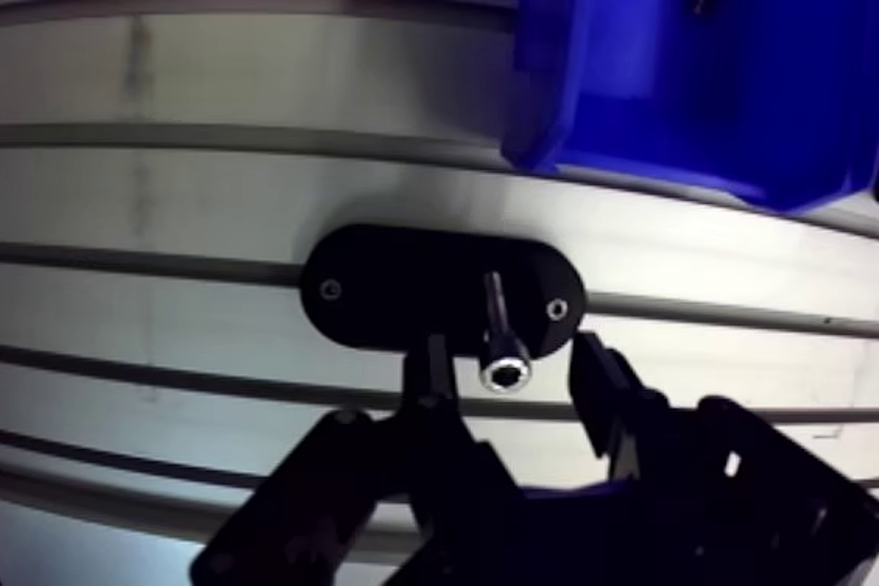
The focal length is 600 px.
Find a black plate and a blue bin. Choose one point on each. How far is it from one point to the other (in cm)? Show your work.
Black plate: at (373, 289), depth: about 20.9 cm
Blue bin: at (684, 95), depth: about 19.3 cm
Gap across the image: about 13.4 cm
Depth gap = 20.9 - 19.3 = 1.6 cm
Straight-line distance = sqrt(gap across the image^2 + depth gap^2) = sqrt(13.4^2 + 1.6^2) = 13.5 cm
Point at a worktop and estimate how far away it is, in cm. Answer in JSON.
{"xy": [141, 203], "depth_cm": 20.8}
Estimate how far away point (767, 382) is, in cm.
24.1
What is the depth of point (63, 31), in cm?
18.2
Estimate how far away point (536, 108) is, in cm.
14.9
